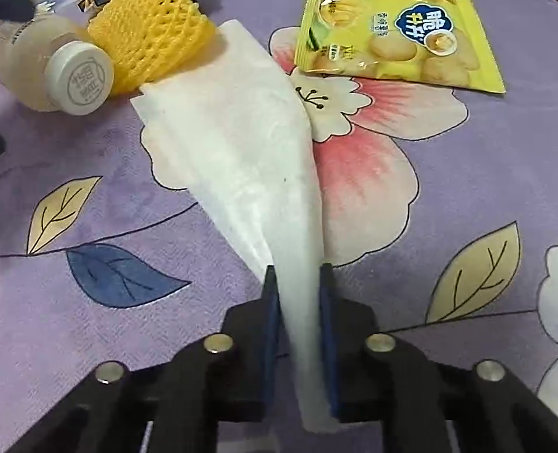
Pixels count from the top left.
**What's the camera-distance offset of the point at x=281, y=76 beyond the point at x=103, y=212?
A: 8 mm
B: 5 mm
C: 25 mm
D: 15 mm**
C

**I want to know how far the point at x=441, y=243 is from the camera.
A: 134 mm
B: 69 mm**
A

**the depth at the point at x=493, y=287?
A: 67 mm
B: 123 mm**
B

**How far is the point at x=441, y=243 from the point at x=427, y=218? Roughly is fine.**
13 mm

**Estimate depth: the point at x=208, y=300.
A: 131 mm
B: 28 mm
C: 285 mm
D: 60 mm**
A

